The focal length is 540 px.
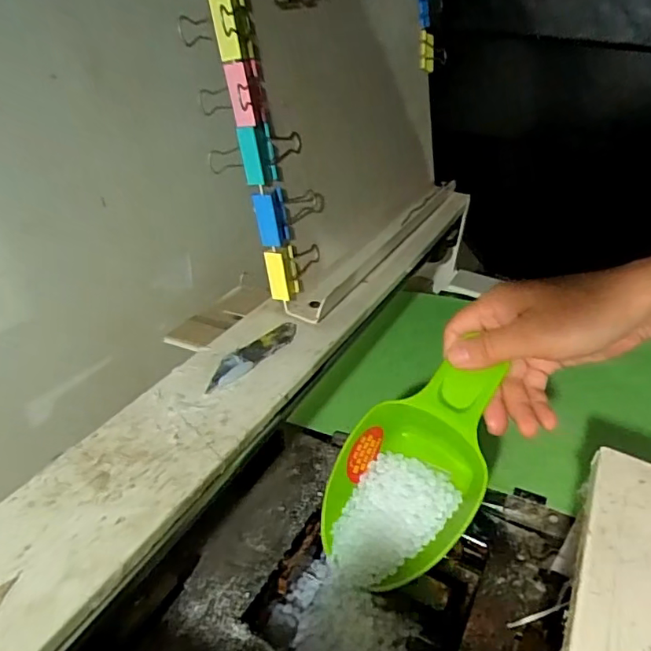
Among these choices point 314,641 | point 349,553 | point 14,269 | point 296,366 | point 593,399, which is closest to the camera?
point 314,641

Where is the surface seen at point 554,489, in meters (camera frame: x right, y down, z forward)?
(0.180, 0.129, 0.423)

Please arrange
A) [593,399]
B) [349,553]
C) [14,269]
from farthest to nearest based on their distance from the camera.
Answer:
1. [14,269]
2. [593,399]
3. [349,553]

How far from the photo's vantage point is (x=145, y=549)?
0.268 m

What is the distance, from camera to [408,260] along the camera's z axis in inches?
21.92

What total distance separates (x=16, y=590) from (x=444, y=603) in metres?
0.254

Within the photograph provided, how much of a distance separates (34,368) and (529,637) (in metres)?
0.569

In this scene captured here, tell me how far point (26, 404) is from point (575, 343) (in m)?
0.591

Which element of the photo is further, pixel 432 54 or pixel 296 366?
pixel 432 54

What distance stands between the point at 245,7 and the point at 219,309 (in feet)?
1.354

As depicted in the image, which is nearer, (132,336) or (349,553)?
(349,553)

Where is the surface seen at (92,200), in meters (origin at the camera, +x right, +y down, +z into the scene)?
(-0.264, -0.142, 0.611)

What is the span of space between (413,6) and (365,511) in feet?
1.819

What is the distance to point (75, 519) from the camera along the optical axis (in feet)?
0.885

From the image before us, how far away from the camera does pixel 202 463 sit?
30.9 centimetres

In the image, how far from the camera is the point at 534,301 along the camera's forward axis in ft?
1.054

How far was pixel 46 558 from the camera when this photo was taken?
0.825 ft

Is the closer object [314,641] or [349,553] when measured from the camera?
[314,641]

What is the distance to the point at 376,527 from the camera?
0.365 meters

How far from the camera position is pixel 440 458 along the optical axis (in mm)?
383

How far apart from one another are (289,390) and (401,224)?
28.6cm

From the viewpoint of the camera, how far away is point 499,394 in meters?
0.349

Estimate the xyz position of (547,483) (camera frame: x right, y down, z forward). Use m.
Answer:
(0.176, 0.126, 0.427)
